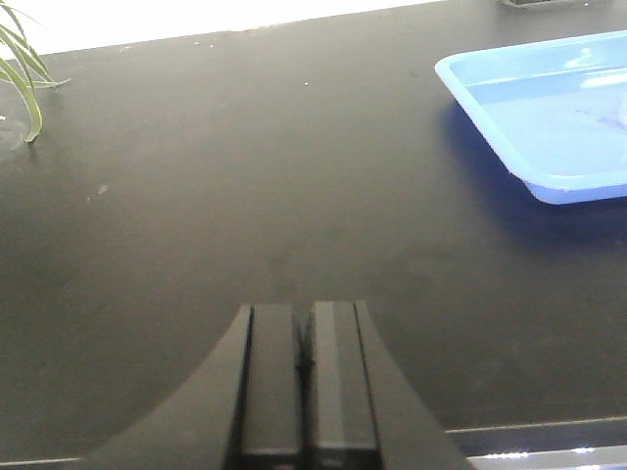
[request] In terms of distance to the camera, which is greater: the blue tray at (490, 98) or point (21, 247)?
A. point (21, 247) B. the blue tray at (490, 98)
[reply] B
[request] which of point (235, 424) and point (390, 154) does the camera see from farther away
A. point (235, 424) B. point (390, 154)
[reply] B
[request] Give the depth of point (29, 195) relative to the camera.
A. 24.8 in B. 17.3 in C. 35.4 in D. 50.7 in
[reply] B
[request] Taking depth into account, what's the distance between the blue tray at (490, 98) and point (455, 377)?
A. 12.5 in B. 25.1 in C. 17.7 in D. 8.8 in
[reply] A
